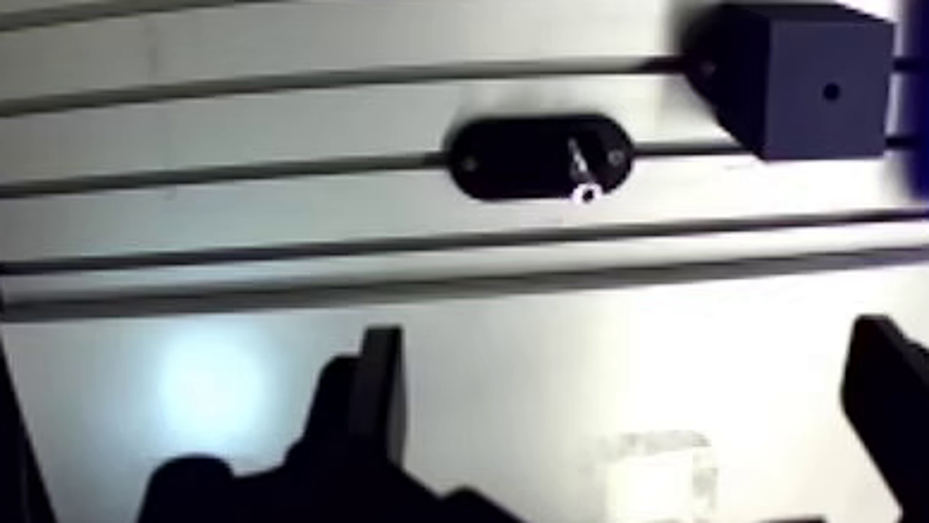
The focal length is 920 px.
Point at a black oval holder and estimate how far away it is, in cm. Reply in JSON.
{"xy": [536, 158], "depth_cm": 49.9}
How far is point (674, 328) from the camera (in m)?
0.56
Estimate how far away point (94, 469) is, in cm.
55.5
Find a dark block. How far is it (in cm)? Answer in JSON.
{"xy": [801, 80], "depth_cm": 43.7}
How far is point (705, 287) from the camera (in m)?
0.55
